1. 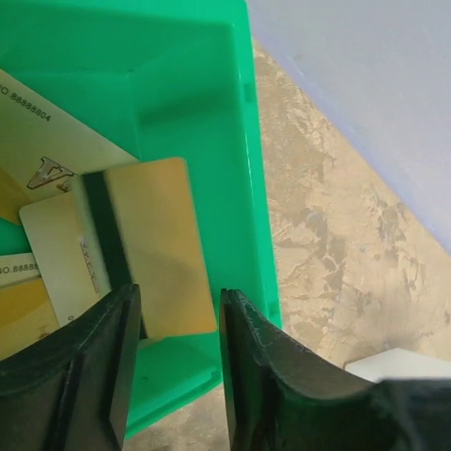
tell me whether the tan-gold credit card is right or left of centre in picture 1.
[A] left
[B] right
A
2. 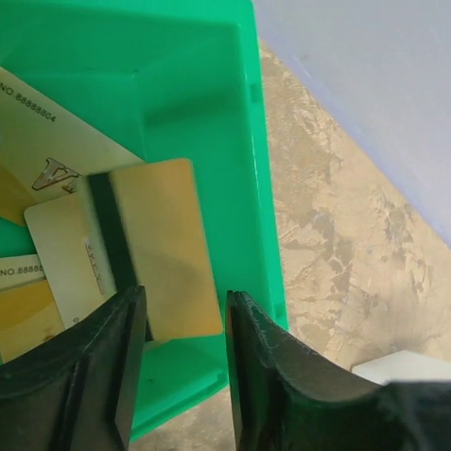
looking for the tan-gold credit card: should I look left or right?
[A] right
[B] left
B
